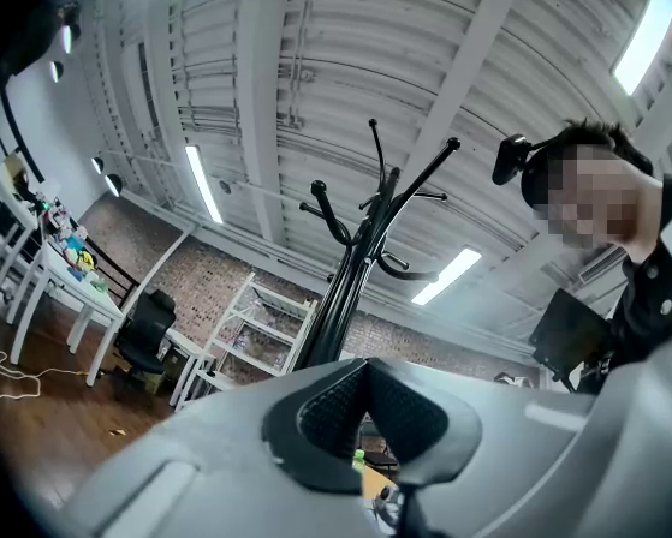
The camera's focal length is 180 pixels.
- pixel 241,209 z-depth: 301 cm
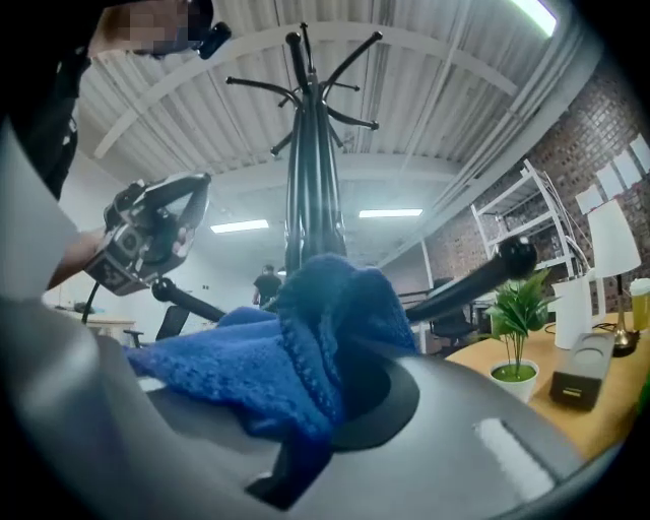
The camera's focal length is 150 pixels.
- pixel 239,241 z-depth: 431 cm
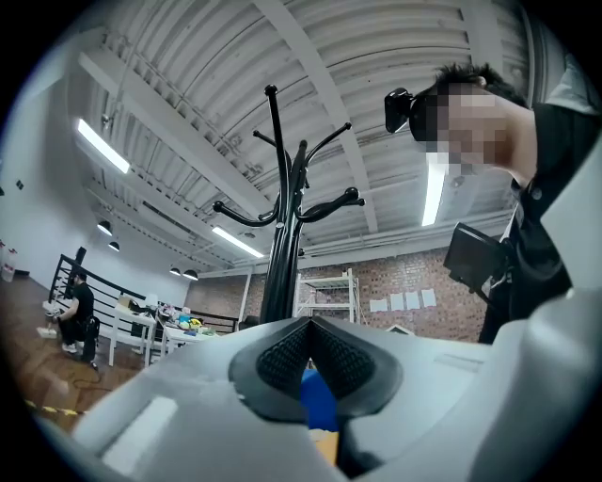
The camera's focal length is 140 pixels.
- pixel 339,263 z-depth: 306 cm
